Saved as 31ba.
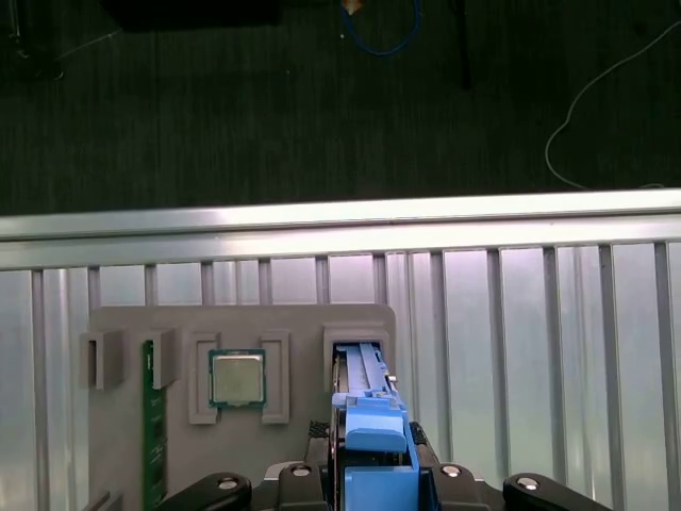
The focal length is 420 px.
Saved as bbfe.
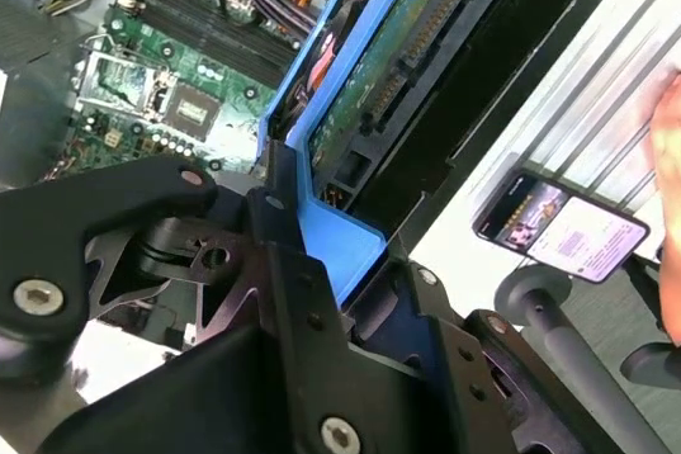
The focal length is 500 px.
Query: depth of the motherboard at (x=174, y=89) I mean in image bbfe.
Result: Somewhere near 16.6 inches.
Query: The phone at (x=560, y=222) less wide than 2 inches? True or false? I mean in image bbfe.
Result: false
